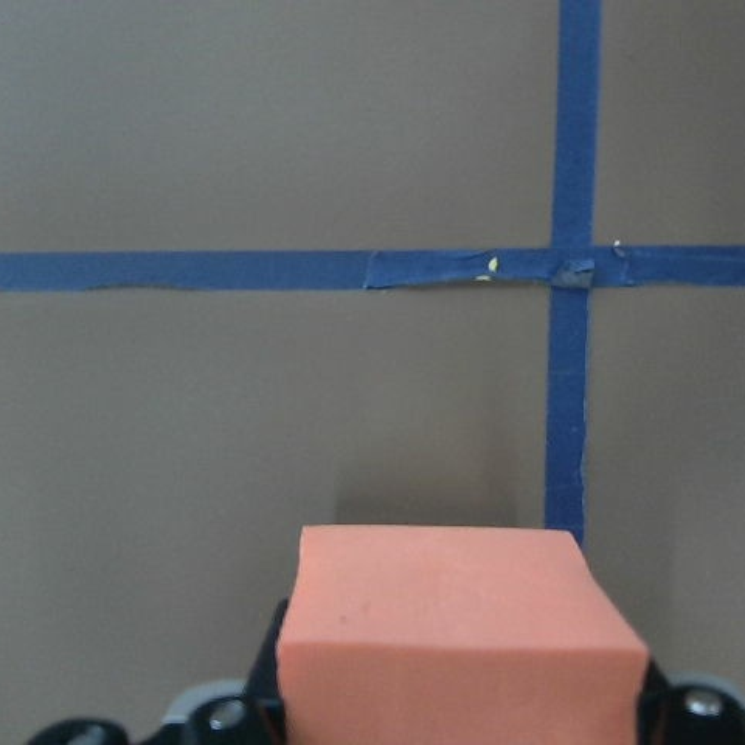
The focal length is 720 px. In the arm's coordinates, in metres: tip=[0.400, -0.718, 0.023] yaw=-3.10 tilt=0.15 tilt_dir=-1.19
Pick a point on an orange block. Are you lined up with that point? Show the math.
Orange block: at (426, 635)
Where the gripper would land: (440, 634)
Error right in the picture ≈ -0.002 m
Error up in the picture ≈ 0.012 m
Picture right, in the arm's axes = (cos(yaw), sin(yaw)) = (cos(-3.10), sin(-3.10)) = (-0.999, -0.042)
Picture up, in the arm's axes = (-sin(yaw), cos(yaw)) = (0.042, -0.999)
Move = error right · picture right + error up · picture up = -0.002 · (-0.999, -0.042) + 0.012 · (0.042, -0.999) = (0.003, -0.012) m
Target = tip + move = (0.400, -0.718) + (0.003, -0.012) = (0.403, -0.730) m
Length of the move = √(0.003² + (-0.012)²) = 0.012 m
Lined up (within 0.02 m)? 0.012 < 0.02, so yes
